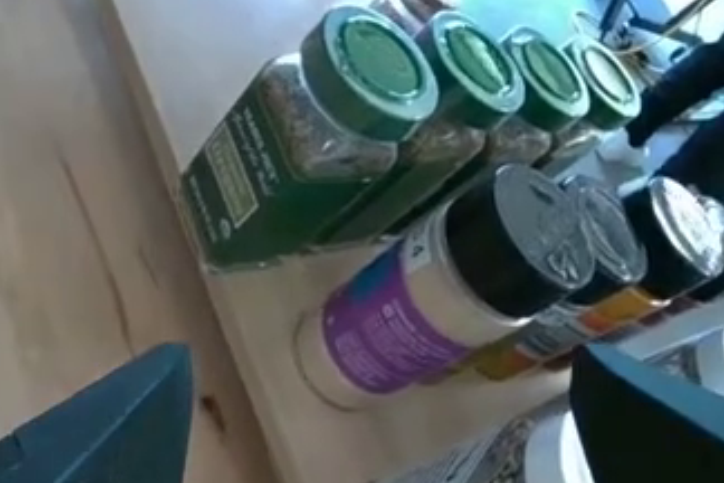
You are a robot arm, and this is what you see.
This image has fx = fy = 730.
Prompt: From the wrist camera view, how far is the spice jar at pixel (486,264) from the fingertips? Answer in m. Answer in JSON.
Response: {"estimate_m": 0.117}

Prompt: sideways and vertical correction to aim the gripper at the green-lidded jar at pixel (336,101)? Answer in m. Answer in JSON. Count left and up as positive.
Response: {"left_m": 0.005, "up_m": 0.020}

